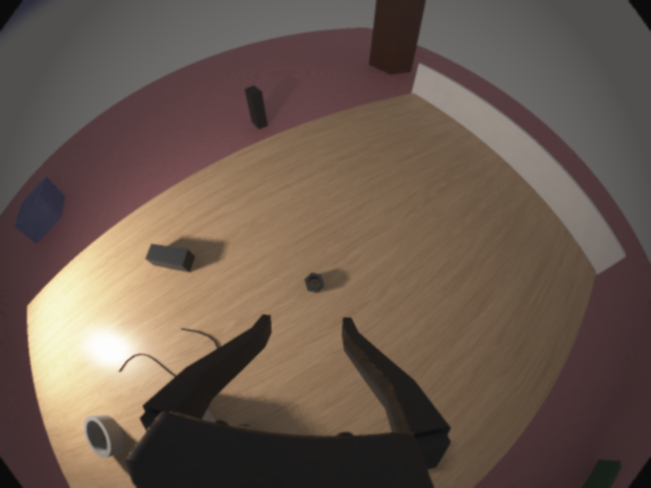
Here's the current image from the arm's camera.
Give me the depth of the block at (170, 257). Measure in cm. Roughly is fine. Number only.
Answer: 43
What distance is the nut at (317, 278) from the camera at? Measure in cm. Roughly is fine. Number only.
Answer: 44
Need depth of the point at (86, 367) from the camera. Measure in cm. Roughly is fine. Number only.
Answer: 32
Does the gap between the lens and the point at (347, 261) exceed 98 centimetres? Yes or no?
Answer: No.
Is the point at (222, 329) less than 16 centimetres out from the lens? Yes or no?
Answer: No.
